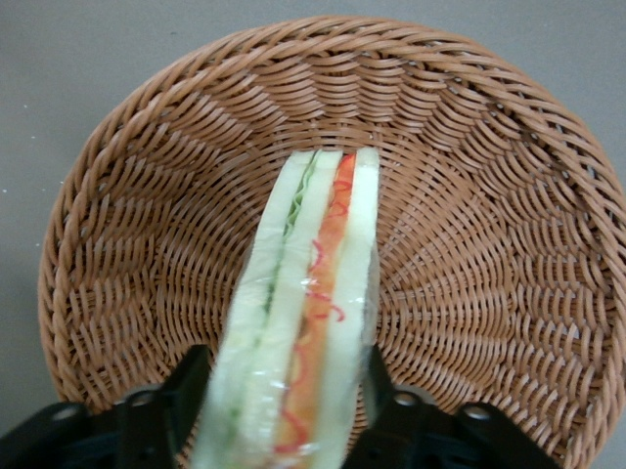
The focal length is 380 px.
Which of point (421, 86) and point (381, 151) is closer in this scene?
point (421, 86)

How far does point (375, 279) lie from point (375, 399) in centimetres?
5.2

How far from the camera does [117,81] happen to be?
21.4 centimetres

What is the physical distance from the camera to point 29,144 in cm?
22.2

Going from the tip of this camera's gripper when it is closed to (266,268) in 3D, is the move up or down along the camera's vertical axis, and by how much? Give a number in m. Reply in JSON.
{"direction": "up", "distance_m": 0.041}

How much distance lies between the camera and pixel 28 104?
0.712ft

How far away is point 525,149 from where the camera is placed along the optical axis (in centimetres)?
17.2

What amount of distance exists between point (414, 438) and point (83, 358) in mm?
181

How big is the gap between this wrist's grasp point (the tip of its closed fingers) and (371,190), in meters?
0.09

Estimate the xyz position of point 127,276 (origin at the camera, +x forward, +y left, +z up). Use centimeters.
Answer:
(21.4, 10.6, -2.1)

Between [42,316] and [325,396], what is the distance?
0.501 feet

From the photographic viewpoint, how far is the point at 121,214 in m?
0.19

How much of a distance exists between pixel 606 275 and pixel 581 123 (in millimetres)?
71

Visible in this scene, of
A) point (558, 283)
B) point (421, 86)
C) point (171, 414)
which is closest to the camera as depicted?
point (171, 414)

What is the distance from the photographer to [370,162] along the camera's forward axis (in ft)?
0.60

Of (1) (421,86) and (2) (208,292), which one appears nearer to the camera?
(1) (421,86)

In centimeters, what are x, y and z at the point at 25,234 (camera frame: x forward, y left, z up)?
(23.4, 18.0, 0.3)

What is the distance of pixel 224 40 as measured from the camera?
15.6 cm

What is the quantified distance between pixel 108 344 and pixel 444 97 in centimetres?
21.6

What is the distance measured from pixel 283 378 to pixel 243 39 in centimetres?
13.4

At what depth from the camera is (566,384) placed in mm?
198

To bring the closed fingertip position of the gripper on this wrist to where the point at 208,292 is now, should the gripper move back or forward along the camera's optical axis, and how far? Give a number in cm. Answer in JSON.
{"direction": "forward", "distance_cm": 6.1}

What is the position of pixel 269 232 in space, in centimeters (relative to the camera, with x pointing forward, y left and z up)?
(16.3, 2.0, 0.3)

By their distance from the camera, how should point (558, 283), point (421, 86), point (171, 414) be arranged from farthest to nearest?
point (558, 283)
point (421, 86)
point (171, 414)

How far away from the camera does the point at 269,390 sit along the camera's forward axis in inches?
4.82

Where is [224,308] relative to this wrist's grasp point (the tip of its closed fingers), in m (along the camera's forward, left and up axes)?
(0.062, 0.042, 0.011)

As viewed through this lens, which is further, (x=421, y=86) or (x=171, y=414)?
(x=421, y=86)
